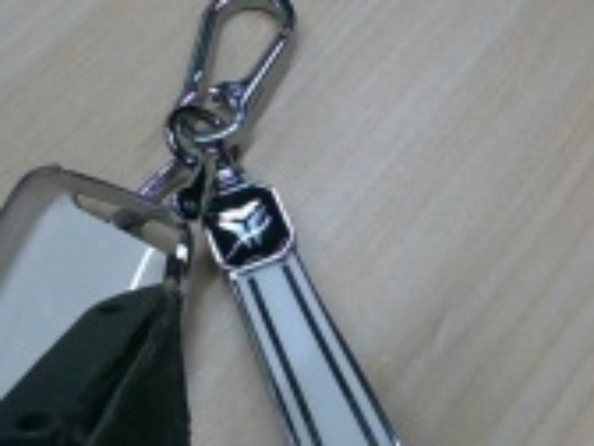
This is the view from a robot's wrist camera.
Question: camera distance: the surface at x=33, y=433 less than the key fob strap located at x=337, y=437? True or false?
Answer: true

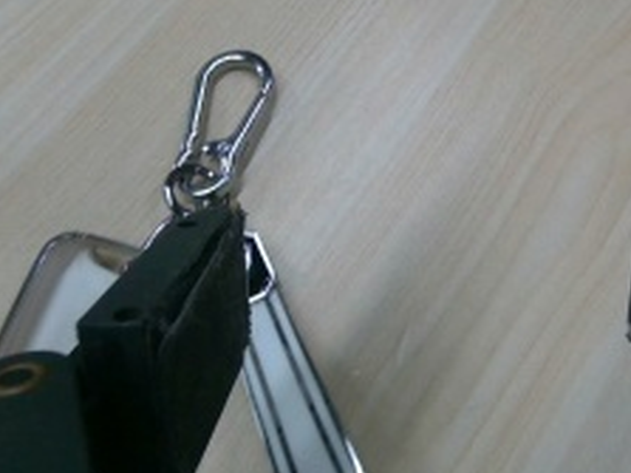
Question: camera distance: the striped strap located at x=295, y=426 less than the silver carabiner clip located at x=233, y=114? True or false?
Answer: true

